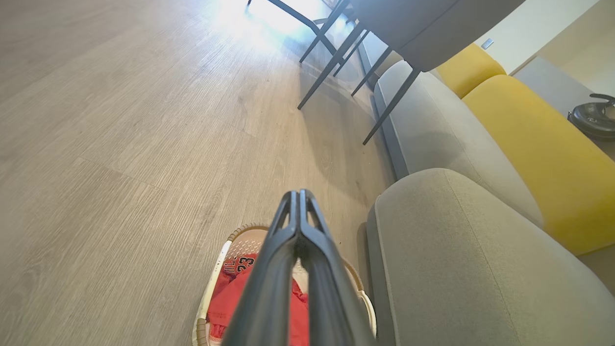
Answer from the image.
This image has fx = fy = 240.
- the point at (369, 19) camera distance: 84 centimeters.
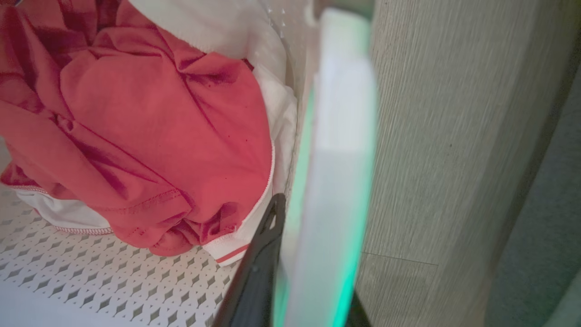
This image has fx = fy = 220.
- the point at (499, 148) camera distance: 17 centimeters.
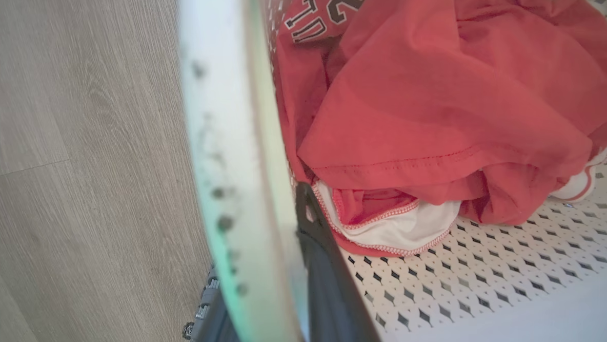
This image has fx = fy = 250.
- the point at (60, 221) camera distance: 37 centimeters.
